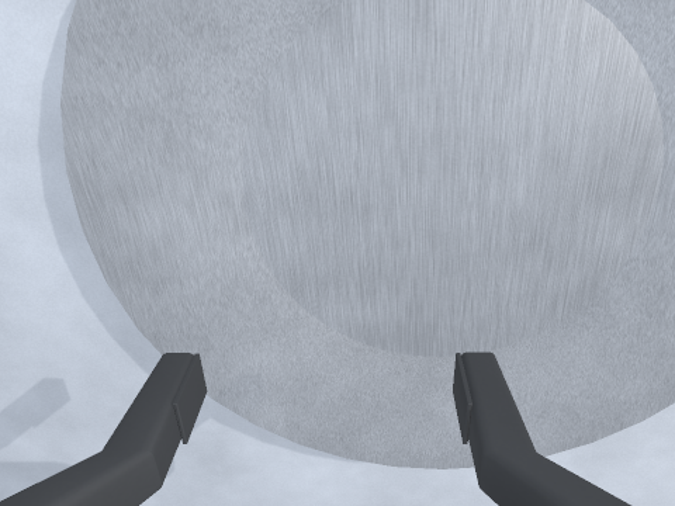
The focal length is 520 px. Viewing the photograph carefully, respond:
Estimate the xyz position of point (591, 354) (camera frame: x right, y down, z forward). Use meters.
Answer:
(0.095, 0.038, 0.190)

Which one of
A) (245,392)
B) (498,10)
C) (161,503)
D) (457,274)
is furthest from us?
(161,503)

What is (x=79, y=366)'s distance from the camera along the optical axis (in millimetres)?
225

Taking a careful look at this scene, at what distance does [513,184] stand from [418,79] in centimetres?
4.6

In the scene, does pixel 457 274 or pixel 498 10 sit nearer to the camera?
pixel 498 10

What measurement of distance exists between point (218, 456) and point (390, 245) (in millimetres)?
142

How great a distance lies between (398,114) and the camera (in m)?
0.156

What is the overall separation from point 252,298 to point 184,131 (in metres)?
0.064

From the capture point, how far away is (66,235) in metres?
0.192

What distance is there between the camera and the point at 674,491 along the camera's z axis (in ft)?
0.781

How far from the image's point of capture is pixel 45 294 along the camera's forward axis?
0.207 m

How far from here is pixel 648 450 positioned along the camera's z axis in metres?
0.226

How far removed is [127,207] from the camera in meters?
0.168

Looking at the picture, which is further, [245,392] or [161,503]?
[161,503]

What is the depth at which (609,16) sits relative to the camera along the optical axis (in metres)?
0.138

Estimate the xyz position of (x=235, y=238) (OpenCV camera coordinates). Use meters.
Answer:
(-0.035, -0.005, 0.180)

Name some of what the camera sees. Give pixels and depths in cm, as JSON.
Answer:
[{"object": "plate", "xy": [443, 201], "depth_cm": 16.9}]

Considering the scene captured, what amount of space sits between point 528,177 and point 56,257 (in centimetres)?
17.1
